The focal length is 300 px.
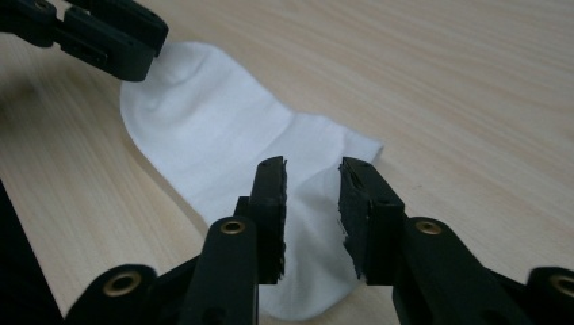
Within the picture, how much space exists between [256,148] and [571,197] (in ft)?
0.522

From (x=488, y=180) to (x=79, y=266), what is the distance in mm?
211

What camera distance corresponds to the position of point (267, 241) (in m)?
0.072

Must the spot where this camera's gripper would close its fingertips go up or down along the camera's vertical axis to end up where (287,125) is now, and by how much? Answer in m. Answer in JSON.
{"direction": "up", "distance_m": 0.028}

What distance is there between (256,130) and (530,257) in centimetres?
14.7

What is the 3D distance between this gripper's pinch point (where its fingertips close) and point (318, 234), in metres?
0.023

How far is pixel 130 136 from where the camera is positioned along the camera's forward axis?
7.05 inches

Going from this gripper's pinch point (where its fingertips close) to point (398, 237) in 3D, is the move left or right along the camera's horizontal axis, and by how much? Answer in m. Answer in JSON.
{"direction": "right", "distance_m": 0.018}

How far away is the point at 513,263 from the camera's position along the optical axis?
0.128 metres

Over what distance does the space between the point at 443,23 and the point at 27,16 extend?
0.252 m

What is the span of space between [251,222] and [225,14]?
237 millimetres

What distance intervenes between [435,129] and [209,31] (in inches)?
7.44

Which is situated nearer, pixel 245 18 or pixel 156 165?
pixel 156 165

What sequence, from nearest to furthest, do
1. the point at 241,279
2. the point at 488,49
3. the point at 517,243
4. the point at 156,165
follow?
the point at 241,279
the point at 517,243
the point at 156,165
the point at 488,49

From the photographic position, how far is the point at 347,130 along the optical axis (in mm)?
158

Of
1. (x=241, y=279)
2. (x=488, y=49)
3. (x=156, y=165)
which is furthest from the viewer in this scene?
(x=488, y=49)

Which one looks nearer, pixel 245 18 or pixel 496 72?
pixel 496 72

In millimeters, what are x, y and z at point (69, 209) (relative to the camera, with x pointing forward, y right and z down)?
(165, -122, 27)

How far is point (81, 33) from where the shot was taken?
0.468 ft

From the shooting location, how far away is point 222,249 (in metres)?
0.061

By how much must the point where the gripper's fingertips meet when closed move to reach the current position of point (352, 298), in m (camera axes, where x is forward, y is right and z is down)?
(0.012, 0.019, 0.052)

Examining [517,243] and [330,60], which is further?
[330,60]

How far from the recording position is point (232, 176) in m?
0.162

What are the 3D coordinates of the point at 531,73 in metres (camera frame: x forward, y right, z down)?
(0.184, 0.154, -0.056)

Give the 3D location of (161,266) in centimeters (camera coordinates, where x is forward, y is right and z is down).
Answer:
(14.2, -6.1, 5.0)

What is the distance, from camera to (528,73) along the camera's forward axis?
0.184 meters

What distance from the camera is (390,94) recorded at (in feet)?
0.613
